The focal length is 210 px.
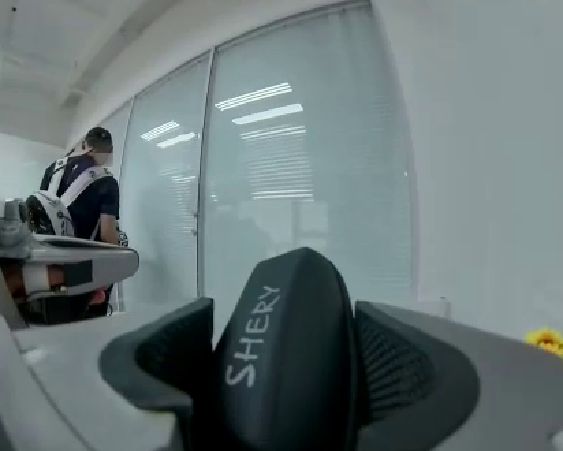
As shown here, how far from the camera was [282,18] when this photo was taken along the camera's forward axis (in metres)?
0.90

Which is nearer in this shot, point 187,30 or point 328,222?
point 328,222

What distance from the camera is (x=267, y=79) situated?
967mm

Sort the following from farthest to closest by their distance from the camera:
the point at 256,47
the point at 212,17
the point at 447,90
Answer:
the point at 212,17
the point at 256,47
the point at 447,90

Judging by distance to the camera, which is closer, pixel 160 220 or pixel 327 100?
pixel 327 100

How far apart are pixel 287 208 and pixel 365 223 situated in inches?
13.51

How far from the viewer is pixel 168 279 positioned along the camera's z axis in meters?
1.27

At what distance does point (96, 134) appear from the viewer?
3.024 ft

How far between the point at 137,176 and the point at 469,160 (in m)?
2.08

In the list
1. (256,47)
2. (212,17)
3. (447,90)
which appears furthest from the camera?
(212,17)

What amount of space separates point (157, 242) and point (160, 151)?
66.3 centimetres

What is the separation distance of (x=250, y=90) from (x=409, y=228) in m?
1.06

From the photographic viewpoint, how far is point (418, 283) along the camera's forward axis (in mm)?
692

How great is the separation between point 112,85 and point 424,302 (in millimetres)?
3631

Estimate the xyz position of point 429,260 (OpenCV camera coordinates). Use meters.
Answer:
(0.546, 0.141, 0.671)

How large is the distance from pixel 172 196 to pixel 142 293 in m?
0.82

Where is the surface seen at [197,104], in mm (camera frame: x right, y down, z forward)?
(-566, -793, 1177)

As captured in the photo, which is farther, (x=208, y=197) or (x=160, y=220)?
(x=160, y=220)

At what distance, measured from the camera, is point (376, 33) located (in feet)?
2.35

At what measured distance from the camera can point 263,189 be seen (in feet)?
3.21

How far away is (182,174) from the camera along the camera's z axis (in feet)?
3.97

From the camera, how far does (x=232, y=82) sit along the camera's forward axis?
1064 mm

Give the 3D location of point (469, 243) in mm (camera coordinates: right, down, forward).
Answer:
(685, 86, 605)
